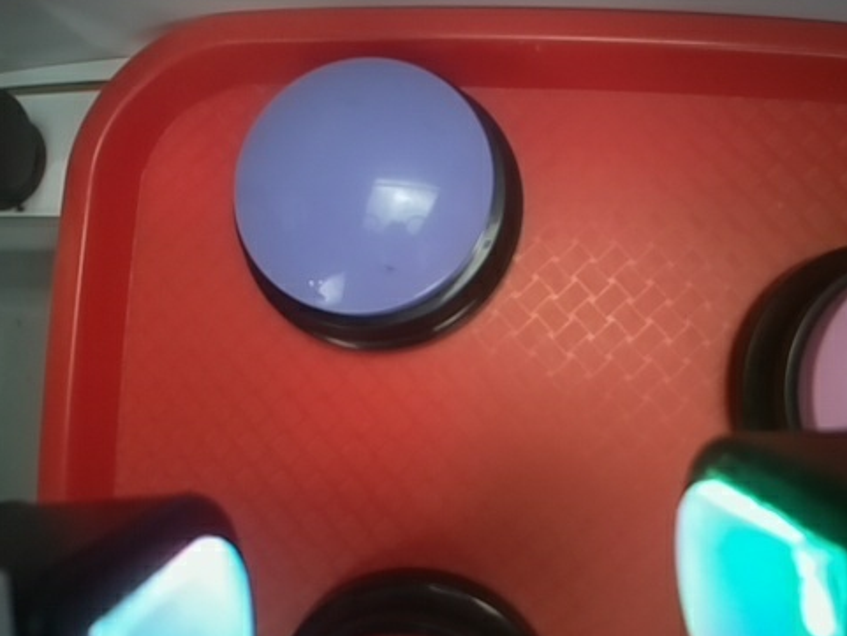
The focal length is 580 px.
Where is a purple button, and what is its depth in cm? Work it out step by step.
Pixel: (365, 184)
Endpoints: (236, 209), (493, 166)
Apparent size = sqrt((493 - 236)**2 + (209 - 166)**2) = 261 px
Actual size ~ 7.3 cm
Distance from the camera = focal length * actual size / apparent size = 580 * 7.3 / 261 = 16.2 cm
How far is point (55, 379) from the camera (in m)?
0.178
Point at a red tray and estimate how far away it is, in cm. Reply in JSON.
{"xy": [698, 154], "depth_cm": 18.4}
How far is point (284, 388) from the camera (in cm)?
18.6
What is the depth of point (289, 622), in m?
0.179
